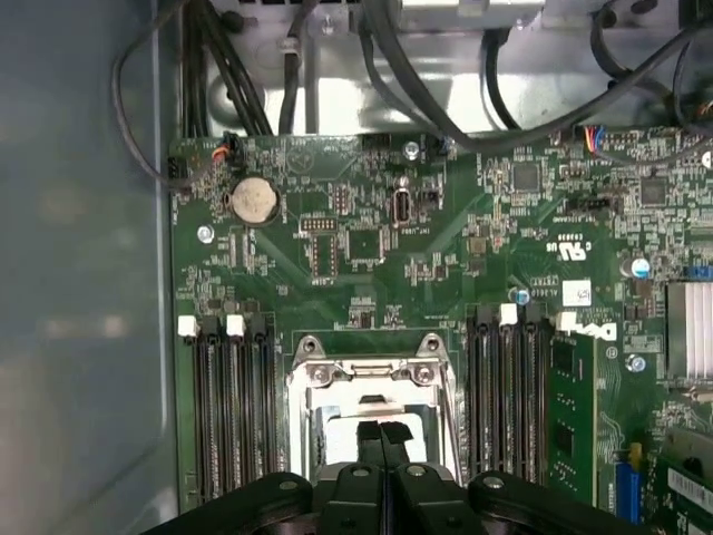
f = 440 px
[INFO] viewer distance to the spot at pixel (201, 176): 188 millimetres.
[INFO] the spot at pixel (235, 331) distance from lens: 185 millimetres.
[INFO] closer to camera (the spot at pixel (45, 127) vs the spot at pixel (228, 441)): The spot at pixel (45, 127).
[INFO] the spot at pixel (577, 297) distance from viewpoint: 200 millimetres.
